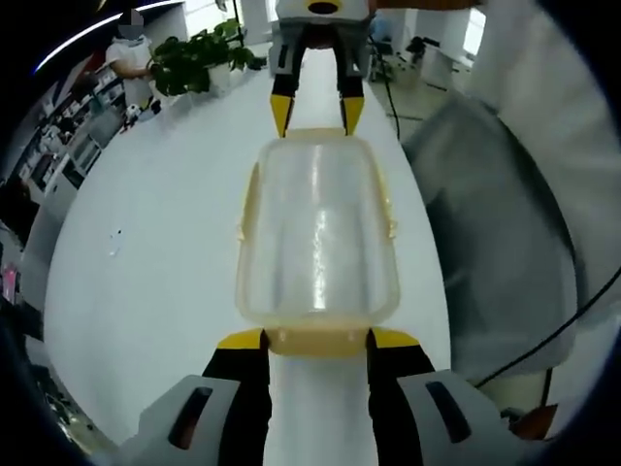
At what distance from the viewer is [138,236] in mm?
283

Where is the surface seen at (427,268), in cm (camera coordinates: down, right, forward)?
(4.7, 15.4, 25.3)

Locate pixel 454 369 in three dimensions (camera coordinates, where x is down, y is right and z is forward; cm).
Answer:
(18.1, 18.6, 18.4)

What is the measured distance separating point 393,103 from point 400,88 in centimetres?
64.3

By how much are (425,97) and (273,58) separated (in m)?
3.12

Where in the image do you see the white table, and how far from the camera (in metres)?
(145, 282), 0.242 metres

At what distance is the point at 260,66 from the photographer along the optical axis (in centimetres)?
64.6

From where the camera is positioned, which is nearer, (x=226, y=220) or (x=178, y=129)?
(x=226, y=220)

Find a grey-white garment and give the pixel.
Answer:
(506, 223)

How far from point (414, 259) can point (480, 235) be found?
0.368 feet

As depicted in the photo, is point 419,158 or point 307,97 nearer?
point 419,158

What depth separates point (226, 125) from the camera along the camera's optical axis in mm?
425

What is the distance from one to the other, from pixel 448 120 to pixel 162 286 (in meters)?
0.55

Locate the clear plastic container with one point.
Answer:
(316, 233)

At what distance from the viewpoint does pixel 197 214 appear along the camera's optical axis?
30.0 centimetres

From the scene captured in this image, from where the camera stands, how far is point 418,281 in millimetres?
245

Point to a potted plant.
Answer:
[199, 57]

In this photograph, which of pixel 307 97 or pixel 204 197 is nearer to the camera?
pixel 204 197

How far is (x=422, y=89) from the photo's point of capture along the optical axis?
2.29m

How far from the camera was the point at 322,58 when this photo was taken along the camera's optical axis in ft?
2.36

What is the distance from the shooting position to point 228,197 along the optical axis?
0.31 meters
